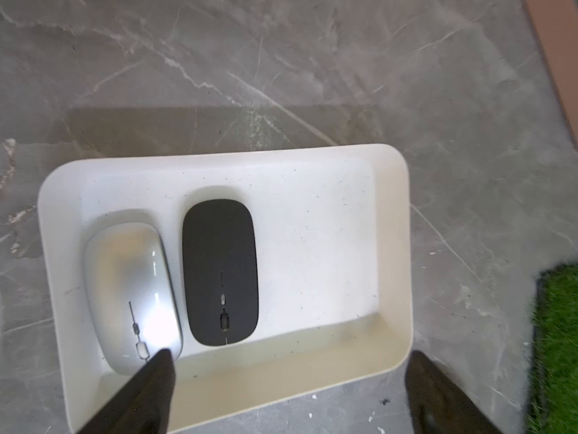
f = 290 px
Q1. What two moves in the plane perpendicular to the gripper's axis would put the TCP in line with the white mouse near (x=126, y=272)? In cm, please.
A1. 11.1 cm to the left, 4.8 cm down

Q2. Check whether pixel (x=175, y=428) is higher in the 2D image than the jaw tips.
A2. no

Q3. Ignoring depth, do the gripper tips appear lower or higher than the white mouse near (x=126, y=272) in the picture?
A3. lower

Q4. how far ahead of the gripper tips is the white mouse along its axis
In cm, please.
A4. 10.1 cm

